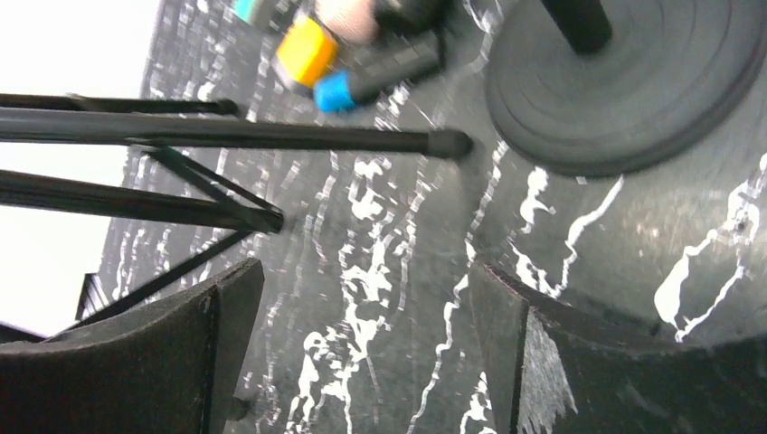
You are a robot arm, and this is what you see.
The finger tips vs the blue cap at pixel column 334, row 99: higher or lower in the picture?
The finger tips are lower in the picture.
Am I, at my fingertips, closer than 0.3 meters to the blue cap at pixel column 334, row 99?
yep
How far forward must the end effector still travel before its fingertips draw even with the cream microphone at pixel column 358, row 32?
Estimated 7.3 inches.
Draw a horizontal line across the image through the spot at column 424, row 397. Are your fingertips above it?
Yep.
